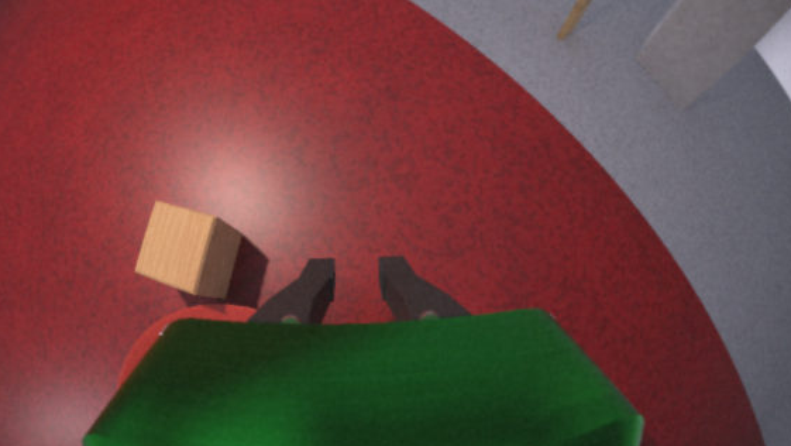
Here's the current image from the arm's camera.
Q: What is the depth gap between the gripper fingertips and the block, along the approach direction only (cm)? Just the number.
A: 2.3
Q: Along the line the hand is pointing, how far ahead of the fingertips does the spot at pixel column 501, row 160 lie (cm)? Just the number.
A: 8.6
Q: How far should the end effector advance along its axis to be level with the spot at pixel column 26, row 119 (cm)? Just the number.
A: 14.0
Q: Measured only along the gripper's pointing direction, how far away from the fingertips is the spot at pixel column 162, row 126 (cm)? Just the number.
A: 11.4
Q: Gripper-to-spot at pixel column 501, row 160 alignment offset, please. I need it in cm.
A: right by 9.8; up by 3.4
Q: how much do i slide the jaws over and up or down so they're lined up on the spot at pixel column 162, row 126
I need it in cm.
A: left by 14.7; up by 5.9
Q: How far does the block sit to either side of the jaws (cm)?
A: left by 8.4
